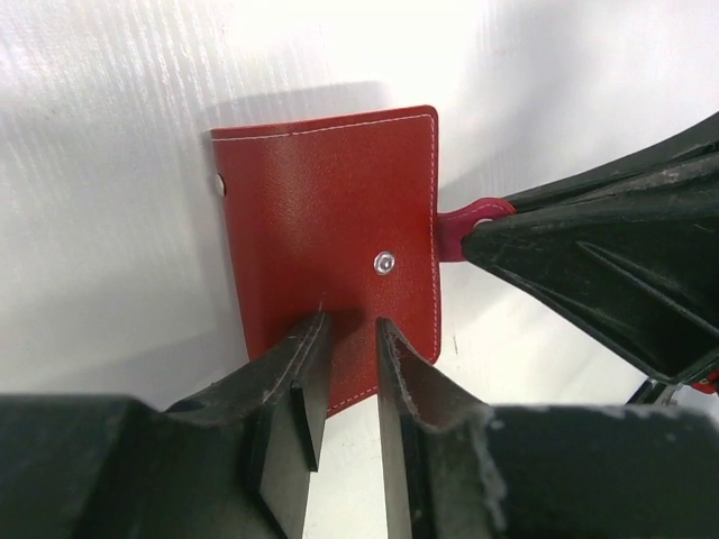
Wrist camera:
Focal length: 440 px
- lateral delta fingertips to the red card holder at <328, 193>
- 0.6 cm to the left
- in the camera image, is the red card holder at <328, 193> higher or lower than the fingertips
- Higher
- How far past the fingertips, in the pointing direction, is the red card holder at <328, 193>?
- About 2.6 cm
